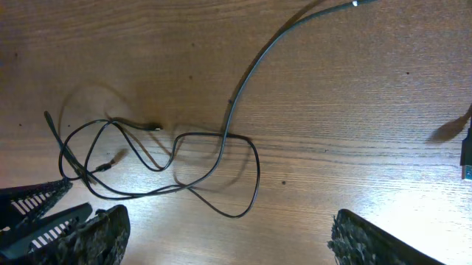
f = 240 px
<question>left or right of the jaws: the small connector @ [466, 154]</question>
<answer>Right</answer>
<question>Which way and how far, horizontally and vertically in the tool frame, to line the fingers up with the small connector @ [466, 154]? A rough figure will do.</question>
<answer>Right: 22 cm / down: 4 cm</answer>
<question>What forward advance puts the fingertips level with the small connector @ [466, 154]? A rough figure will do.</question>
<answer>13 cm</answer>
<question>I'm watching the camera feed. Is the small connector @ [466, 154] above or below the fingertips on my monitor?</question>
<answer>Above</answer>
